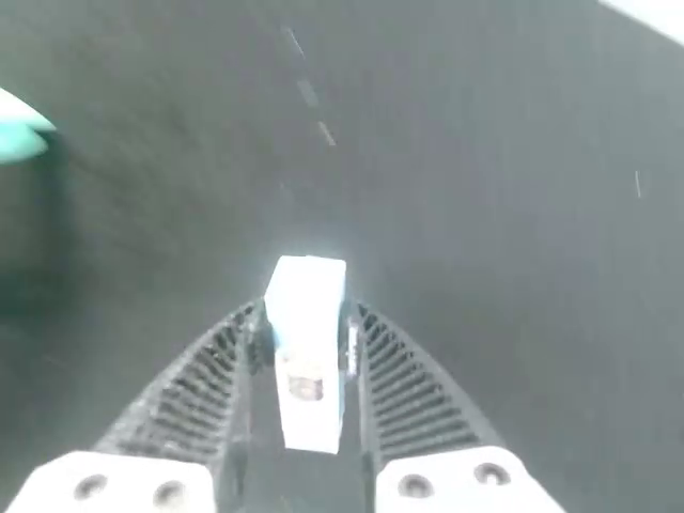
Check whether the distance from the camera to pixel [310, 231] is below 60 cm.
Yes.
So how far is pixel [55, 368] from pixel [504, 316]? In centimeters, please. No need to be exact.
25 cm.
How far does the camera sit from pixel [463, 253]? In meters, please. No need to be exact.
0.31 m.
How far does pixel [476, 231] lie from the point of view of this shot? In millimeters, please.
316 mm.
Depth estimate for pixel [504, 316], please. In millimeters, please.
302 mm.
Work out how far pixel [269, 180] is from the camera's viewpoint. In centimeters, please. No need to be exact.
29 cm.
